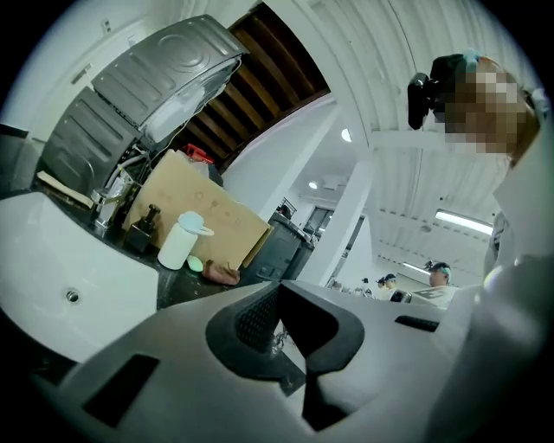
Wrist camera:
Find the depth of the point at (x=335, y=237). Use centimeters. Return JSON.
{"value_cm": 139.4}
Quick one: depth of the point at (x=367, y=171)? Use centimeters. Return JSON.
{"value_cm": 157.2}
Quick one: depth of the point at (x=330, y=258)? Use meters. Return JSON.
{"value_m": 1.308}
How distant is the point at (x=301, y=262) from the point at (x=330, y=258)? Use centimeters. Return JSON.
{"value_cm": 48.7}
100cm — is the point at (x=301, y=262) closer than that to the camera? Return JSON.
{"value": false}
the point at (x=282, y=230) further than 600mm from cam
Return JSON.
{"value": true}
